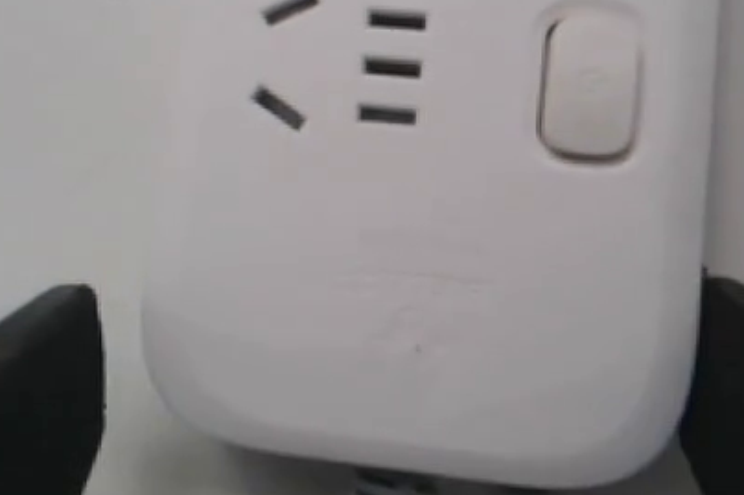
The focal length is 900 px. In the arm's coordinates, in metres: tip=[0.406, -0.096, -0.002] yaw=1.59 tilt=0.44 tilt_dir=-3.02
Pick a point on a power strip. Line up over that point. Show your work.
Power strip: pixel (430, 251)
Going straight down, the gripper lands at: (396, 382)
Gap right in the picture ≈ 0.004 m
Gap up in the picture ≈ 0.017 m
Picture right, in the arm's axes = (cos(yaw), sin(yaw)) = (cos(1.59), sin(1.59)) = (-0.019, 1.000)
Picture up, in the arm's axes = (-sin(yaw), cos(yaw)) = (-1.000, -0.019)
Move = gap right × picture right + gap up × picture up = 0.004 × (-0.019, 1.000) + 0.017 × (-1.000, -0.019) = (-0.017, 0.004) m
Target = tip + move = (0.406, -0.096) + (-0.017, 0.004) = (0.389, -0.092) m
Distance to move = √((-0.017)² + 0.004²) = 0.017 m
Lined up to begin with (within 0.02 m)? 0.017 < 0.02, so yes
